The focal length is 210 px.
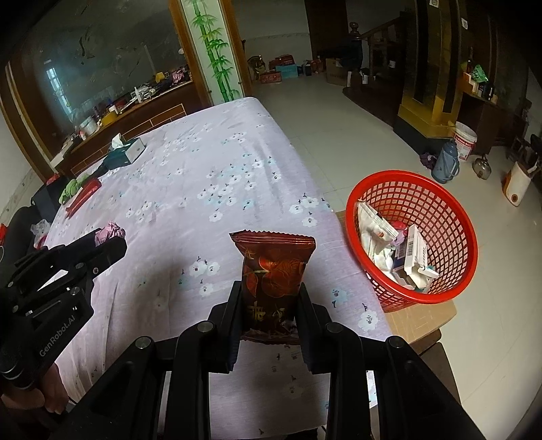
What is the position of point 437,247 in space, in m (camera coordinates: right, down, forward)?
(0.290, 0.024, 0.266)

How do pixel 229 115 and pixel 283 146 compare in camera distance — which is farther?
pixel 229 115

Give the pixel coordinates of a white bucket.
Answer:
[466, 140]

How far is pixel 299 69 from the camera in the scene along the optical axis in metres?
3.276

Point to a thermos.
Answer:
(447, 162)

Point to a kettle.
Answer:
[483, 166]

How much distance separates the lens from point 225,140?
0.462m

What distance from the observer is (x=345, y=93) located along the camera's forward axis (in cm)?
242.1

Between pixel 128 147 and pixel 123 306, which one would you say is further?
pixel 128 147

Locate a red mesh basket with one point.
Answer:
(440, 203)

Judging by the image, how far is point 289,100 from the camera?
2.474 metres

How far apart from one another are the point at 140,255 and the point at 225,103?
63.6 cm

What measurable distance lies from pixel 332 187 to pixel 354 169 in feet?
0.931

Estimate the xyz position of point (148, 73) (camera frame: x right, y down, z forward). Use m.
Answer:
(-2.061, -2.769, 2.353)

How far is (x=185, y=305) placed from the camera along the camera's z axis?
0.236m

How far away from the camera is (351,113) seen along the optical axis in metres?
2.009

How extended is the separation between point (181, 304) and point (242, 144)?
0.356 m

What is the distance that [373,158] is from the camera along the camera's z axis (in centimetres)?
147.4

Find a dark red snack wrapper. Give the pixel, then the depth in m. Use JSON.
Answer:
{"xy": [273, 274], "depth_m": 0.102}

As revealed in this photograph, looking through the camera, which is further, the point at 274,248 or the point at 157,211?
the point at 157,211

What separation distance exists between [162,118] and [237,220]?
1045mm

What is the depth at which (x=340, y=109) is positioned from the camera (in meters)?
2.104
